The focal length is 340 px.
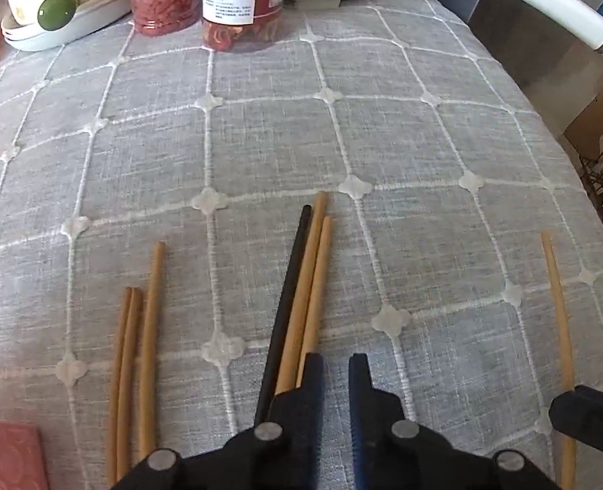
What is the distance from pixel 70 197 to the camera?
0.153 m

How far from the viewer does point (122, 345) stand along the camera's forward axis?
123 mm

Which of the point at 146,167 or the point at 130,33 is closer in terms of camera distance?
the point at 146,167

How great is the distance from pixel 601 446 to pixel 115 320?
0.208 meters

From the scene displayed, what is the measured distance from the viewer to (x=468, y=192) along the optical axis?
17.6 cm

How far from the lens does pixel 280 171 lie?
17.0cm

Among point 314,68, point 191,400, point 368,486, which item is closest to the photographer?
point 368,486

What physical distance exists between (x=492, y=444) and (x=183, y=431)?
0.134 meters

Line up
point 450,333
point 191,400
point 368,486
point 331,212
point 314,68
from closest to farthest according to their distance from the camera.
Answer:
point 368,486
point 191,400
point 450,333
point 331,212
point 314,68

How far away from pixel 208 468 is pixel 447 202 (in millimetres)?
165

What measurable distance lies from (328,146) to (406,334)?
0.105 m

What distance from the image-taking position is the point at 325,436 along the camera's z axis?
0.118m

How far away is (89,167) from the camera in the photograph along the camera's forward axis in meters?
0.162

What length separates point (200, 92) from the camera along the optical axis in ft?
0.626

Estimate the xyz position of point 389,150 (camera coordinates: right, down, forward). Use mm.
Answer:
(48, -54, 184)

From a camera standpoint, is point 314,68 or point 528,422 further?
point 314,68

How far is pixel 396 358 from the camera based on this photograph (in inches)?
5.26

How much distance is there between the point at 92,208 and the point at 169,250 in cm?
5.3

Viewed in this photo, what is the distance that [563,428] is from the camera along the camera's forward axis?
9.9cm

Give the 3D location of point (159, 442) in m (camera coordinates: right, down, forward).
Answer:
(-0.058, 0.075, 0.110)

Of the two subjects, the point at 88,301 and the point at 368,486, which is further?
the point at 88,301

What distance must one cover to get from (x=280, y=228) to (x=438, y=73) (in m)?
0.181

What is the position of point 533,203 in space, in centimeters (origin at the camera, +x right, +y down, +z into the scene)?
(14.4, -3.0, 17.9)
